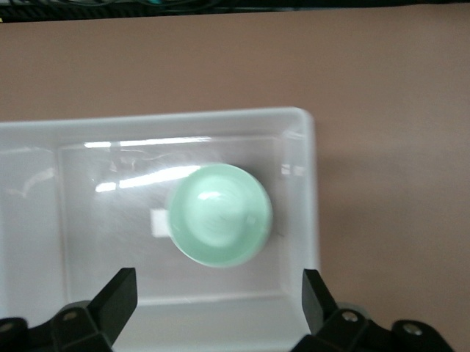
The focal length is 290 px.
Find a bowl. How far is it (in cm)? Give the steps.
Pixel: (219, 214)
Edge pixels: (187, 256), (252, 176)
Apparent span = sqrt((252 - 187)^2 + (256 - 176)^2) = 103 px
True span: about 12.7 cm
Depth = focal length * true span / apparent span = 290 * 12.7 / 103 = 35.8 cm
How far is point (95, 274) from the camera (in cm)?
37.4
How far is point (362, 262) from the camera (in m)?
0.379
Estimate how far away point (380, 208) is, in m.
0.377
